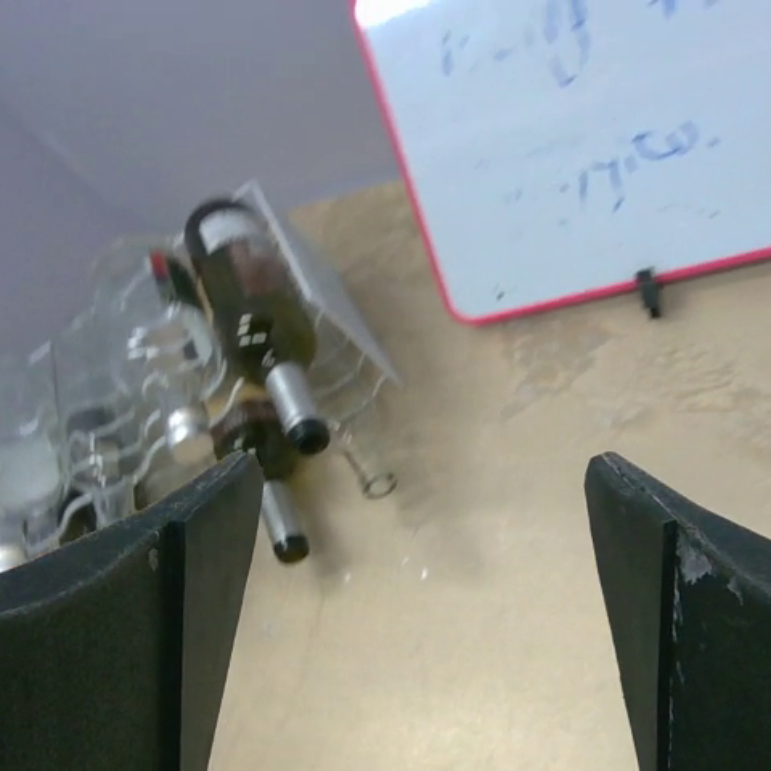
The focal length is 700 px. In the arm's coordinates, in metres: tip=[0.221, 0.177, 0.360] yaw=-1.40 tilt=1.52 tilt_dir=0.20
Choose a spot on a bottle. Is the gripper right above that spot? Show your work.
Bottle: pixel (240, 265)
Spot straight below the gripper: (690, 734)
Error right in the image ≈ -0.246 m
Error up in the image ≈ 0.329 m
Image right, in the arm's axes = (cos(yaw), sin(yaw)) = (cos(-1.40), sin(-1.40)) = (0.170, -0.985)
Image up, in the arm's axes = (-sin(yaw), cos(yaw)) = (0.985, 0.170)
Move = error right × image right + error up × image up = -0.246 × (0.170, -0.985) + 0.329 × (0.985, 0.170) = (0.282, 0.298) m
Target = tip + move = (0.221, 0.177) + (0.282, 0.298) = (0.503, 0.475) m
Length of the move = √(0.282² + 0.298²) = 0.410 m
Lined up (within 0.02 m)? 0.410 ≥ 0.02, so no
